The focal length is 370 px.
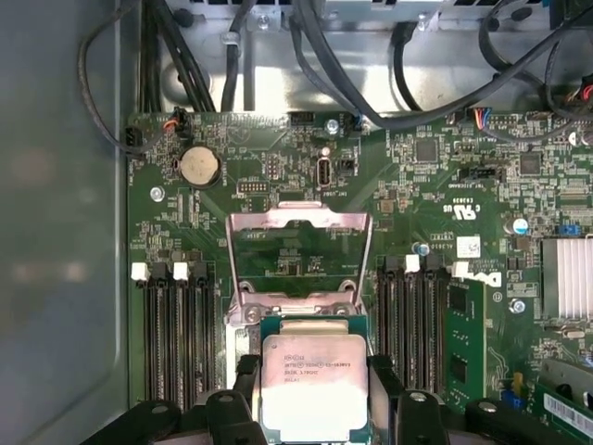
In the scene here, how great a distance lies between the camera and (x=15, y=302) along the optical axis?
4.67 inches

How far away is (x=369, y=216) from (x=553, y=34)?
128 mm

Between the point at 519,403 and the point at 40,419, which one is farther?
the point at 519,403

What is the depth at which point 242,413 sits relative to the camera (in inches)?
3.99

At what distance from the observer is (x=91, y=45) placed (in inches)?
6.49

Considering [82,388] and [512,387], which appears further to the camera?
[512,387]

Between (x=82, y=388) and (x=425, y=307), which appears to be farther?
(x=425, y=307)

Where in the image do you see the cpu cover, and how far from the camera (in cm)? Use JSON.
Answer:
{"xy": [298, 218], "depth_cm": 19.5}

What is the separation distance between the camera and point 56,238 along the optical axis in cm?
14.0

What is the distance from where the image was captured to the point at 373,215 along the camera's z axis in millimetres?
201

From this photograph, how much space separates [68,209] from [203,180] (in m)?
0.065

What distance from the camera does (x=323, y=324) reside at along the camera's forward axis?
6.27 inches

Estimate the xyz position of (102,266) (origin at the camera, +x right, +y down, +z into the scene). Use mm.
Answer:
(-92, 19, 175)

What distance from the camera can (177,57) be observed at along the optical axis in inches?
8.12

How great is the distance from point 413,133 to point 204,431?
0.173 meters

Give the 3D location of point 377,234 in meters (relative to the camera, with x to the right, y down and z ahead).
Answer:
(0.045, 0.004, 0.199)

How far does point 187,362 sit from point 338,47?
19.6cm

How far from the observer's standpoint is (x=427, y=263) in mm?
181
